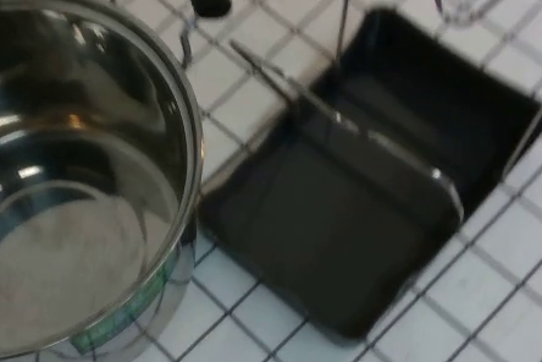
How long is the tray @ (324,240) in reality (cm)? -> 21.7
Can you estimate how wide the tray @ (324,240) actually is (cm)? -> 15.2
